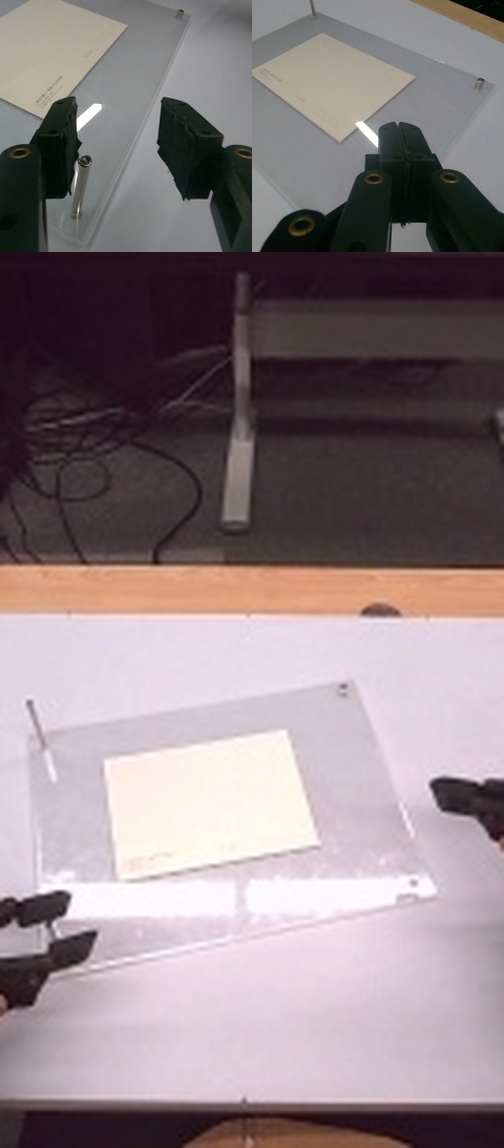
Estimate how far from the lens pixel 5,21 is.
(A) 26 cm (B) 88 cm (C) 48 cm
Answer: (A)
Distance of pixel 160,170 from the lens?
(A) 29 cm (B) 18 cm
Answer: (B)
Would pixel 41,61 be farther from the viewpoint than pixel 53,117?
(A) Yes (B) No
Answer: (A)
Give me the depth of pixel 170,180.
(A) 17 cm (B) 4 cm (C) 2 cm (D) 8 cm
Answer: (A)
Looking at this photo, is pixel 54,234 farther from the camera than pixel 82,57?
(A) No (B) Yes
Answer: (A)
